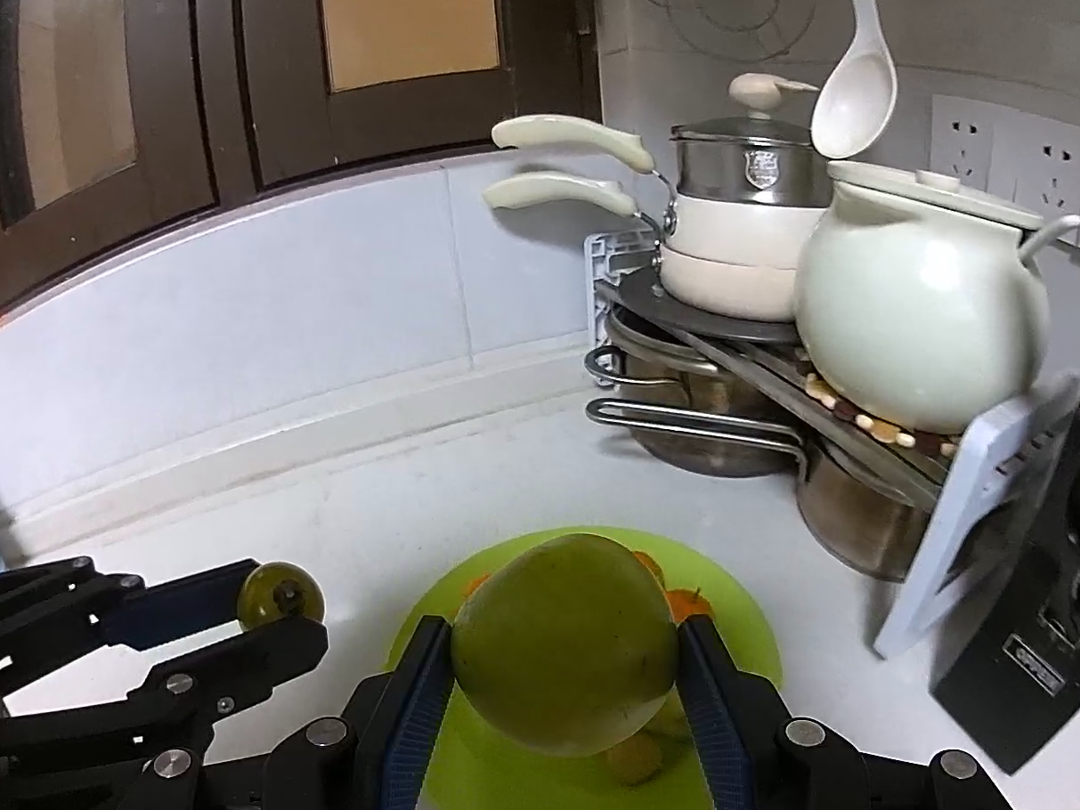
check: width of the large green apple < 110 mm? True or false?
True.
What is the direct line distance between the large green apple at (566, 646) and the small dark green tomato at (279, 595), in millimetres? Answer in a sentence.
The straight-line distance between the large green apple and the small dark green tomato is 95 mm.
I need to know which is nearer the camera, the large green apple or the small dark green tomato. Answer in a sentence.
Comparing how far the large green apple and the small dark green tomato are from the camera, the nearer is the large green apple.
